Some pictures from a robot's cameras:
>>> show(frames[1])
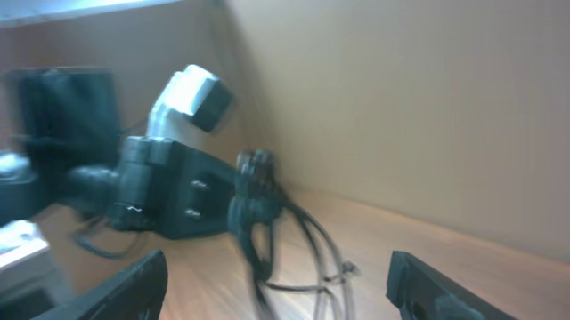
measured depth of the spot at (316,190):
40.9 inches
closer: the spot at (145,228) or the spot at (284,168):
the spot at (145,228)
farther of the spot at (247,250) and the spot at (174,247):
the spot at (174,247)
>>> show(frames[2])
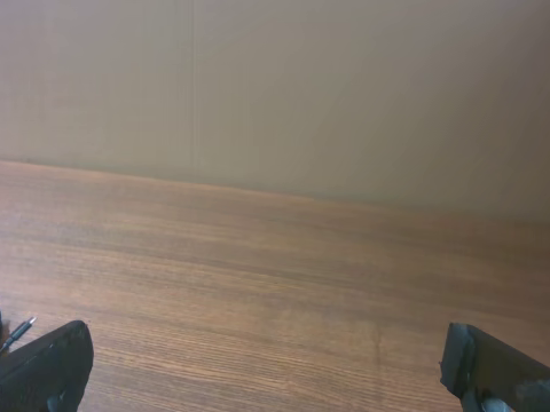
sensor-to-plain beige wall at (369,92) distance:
22.3 inches
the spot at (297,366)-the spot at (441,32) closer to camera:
the spot at (297,366)
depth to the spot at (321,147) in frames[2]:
24.0 inches
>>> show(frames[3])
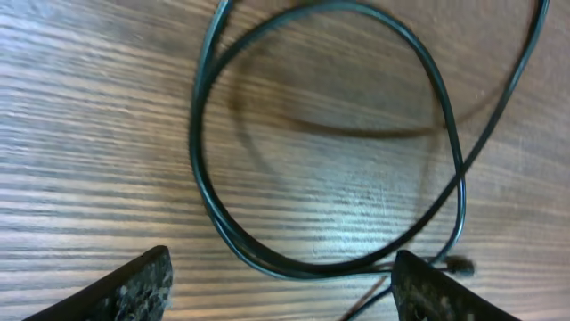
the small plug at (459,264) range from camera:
7.5 inches
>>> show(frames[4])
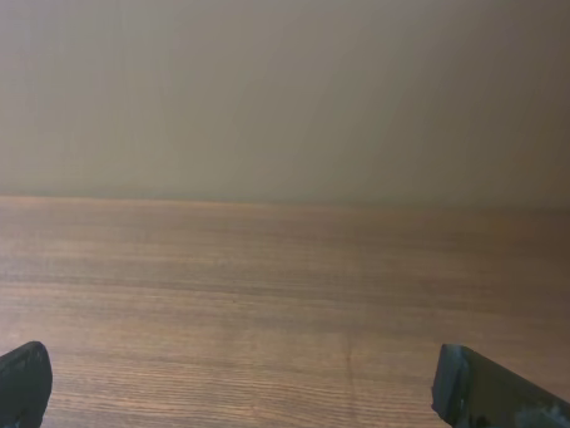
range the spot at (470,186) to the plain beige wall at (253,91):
14.2 inches
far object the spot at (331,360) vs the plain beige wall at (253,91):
the plain beige wall at (253,91)
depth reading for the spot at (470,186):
25.5 inches
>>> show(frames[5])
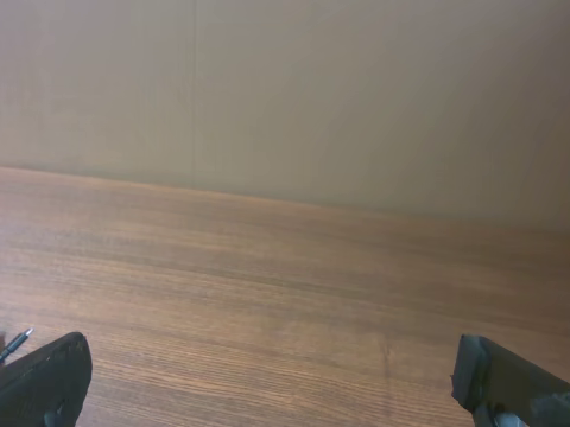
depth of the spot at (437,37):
20.8 inches
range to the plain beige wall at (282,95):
22.9 inches
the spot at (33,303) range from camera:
14.4 inches
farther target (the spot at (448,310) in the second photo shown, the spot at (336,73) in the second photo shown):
the spot at (336,73) in the second photo shown
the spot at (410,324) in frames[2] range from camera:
14.6 inches
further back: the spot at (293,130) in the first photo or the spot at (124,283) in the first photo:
the spot at (293,130) in the first photo
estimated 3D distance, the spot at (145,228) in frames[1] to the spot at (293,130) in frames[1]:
32.4 inches
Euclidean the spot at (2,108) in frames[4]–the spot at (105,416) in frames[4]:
20.4 inches
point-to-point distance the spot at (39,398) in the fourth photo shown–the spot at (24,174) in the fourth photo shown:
26.0 inches
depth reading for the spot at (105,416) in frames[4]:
11.1 inches
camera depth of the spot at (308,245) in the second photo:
19.4 inches
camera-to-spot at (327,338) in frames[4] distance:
14.6 inches
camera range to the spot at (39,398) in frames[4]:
3.3 inches
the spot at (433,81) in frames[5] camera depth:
21.7 inches
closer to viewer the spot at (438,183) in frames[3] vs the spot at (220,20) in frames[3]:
the spot at (220,20) in frames[3]
